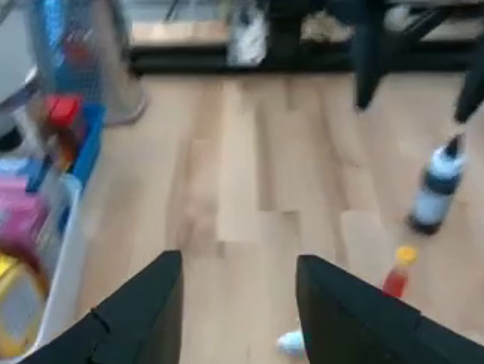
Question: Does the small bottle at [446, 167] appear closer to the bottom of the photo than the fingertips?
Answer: No.

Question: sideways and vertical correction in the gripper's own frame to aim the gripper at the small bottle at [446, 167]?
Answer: Right by 219 mm and down by 78 mm.

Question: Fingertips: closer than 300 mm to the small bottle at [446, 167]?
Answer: No.

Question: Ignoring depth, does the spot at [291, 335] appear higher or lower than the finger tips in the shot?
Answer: Lower.

